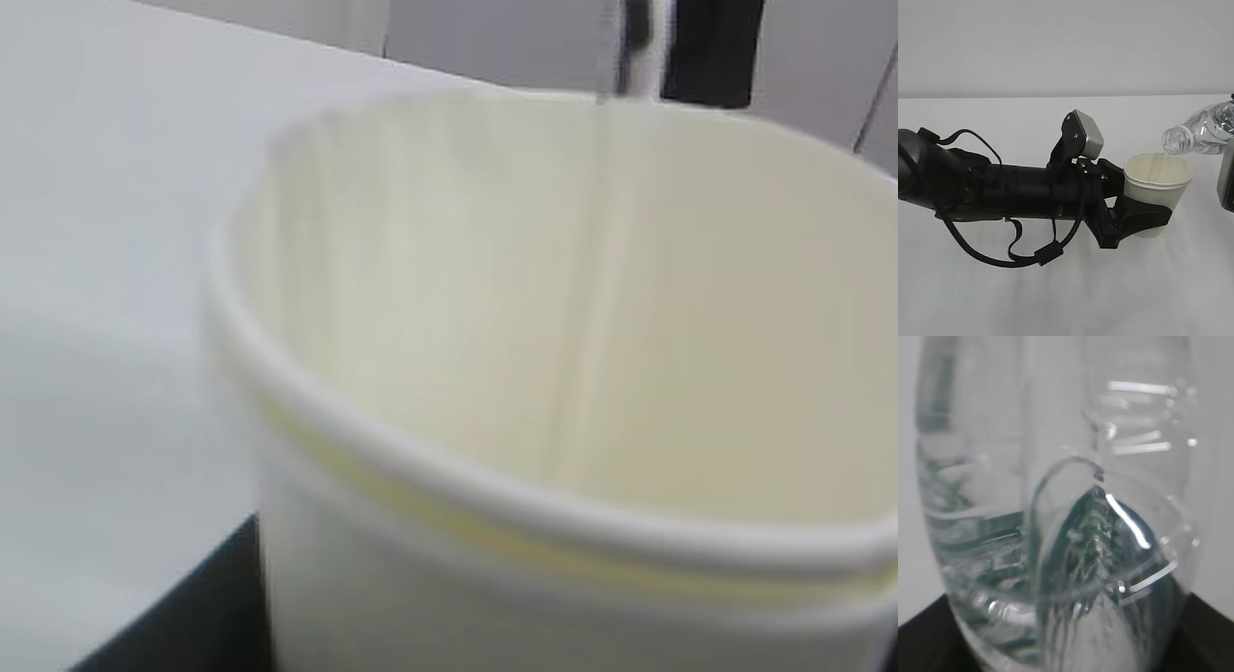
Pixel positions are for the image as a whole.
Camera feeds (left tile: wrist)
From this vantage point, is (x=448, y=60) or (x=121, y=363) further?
(x=448, y=60)

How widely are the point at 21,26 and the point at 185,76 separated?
0.082 metres

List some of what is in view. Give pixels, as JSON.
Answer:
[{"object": "paper cup", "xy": [614, 531]}]

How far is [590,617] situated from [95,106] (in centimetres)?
42.2

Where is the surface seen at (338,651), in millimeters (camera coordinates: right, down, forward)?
(-8, 24, 80)

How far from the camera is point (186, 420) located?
297 millimetres

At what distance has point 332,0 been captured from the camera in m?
1.430

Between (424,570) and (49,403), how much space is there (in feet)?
0.822

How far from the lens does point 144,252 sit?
1.183 ft

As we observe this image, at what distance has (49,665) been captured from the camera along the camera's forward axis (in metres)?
0.232

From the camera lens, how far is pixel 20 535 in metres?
0.258

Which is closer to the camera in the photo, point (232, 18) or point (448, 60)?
point (232, 18)

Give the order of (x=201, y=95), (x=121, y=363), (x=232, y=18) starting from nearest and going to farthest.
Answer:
1. (x=121, y=363)
2. (x=201, y=95)
3. (x=232, y=18)

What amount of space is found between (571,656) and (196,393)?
251mm

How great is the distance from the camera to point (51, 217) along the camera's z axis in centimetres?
36.9

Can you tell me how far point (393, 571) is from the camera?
71 millimetres

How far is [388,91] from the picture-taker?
0.499 metres

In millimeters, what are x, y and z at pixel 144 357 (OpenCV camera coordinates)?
(-90, 6, 316)
